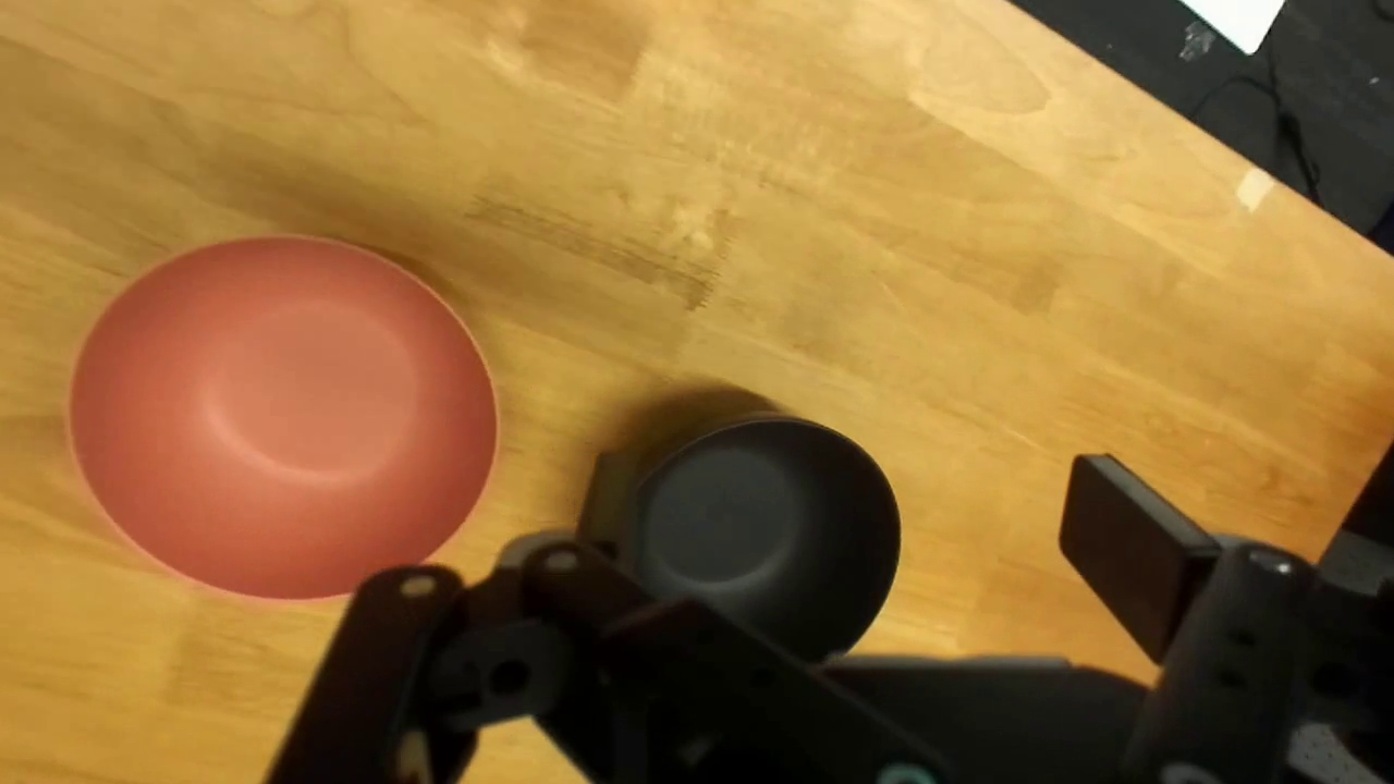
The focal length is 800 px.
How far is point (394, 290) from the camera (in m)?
0.37
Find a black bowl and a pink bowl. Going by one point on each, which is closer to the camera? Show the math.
Black bowl: pixel (751, 512), depth ≈ 48.7 cm
Pink bowl: pixel (289, 414), depth ≈ 40.3 cm
Comparison: 40.3 < 48.7
Closer to the camera: pink bowl
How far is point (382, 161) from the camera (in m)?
0.38
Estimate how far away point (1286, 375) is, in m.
0.58
